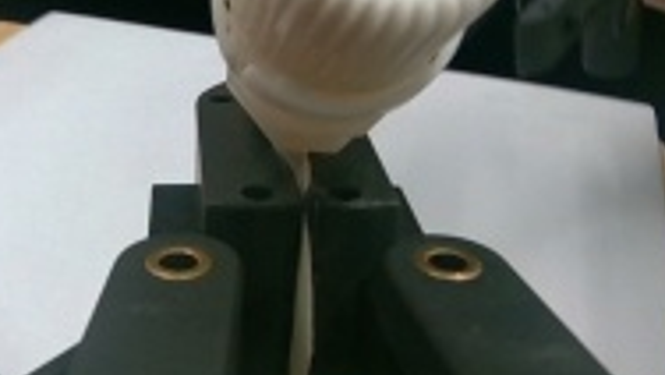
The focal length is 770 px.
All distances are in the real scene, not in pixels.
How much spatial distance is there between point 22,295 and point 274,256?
33.1cm

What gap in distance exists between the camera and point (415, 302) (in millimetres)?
74

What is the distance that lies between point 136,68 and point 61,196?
18.0cm

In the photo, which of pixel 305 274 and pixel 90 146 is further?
pixel 90 146

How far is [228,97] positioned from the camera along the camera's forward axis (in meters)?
0.116

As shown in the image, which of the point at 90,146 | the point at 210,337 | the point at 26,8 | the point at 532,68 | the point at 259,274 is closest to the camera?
the point at 210,337

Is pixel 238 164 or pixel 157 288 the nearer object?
pixel 157 288

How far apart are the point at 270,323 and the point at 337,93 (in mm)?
27

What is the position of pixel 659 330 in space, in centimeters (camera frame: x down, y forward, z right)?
(6.9, 40.3, 15.6)

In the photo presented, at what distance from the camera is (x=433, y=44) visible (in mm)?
78

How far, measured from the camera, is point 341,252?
8.7 cm

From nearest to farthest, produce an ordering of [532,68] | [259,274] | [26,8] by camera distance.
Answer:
1. [259,274]
2. [532,68]
3. [26,8]

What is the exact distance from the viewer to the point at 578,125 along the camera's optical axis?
574 millimetres

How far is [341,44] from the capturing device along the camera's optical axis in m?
0.077

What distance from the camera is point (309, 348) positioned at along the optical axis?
8.7cm

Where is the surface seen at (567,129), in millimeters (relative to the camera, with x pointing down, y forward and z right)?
(-42, 570, 162)

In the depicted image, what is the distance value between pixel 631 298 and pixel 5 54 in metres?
0.488

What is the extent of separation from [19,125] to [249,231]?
0.479 m

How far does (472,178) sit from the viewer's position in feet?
1.655

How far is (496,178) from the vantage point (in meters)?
0.507

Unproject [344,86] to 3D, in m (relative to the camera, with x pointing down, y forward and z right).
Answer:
(-0.011, 0.084, 0.001)

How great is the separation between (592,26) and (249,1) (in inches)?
13.04

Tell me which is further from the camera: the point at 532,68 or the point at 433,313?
the point at 532,68
